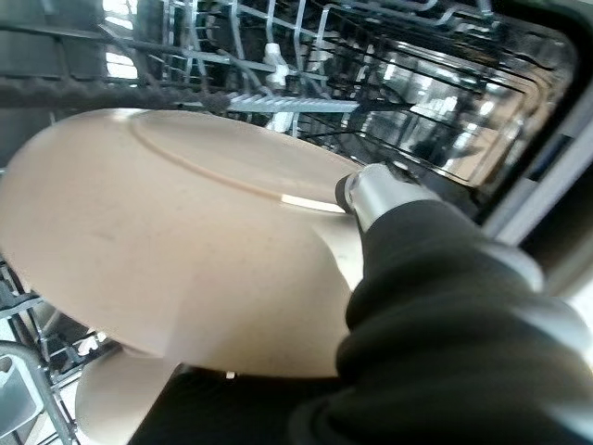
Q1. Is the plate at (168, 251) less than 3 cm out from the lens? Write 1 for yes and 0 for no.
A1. 0

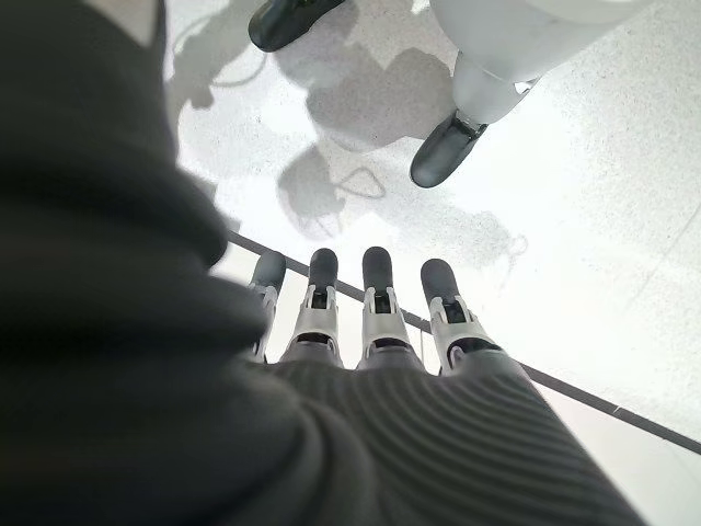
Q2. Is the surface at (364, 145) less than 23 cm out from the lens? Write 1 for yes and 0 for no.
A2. 0

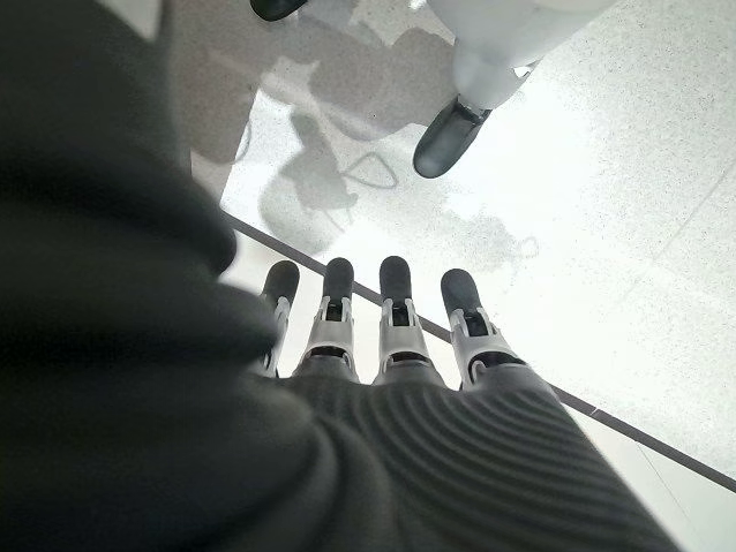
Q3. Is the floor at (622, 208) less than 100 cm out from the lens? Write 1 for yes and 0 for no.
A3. 1

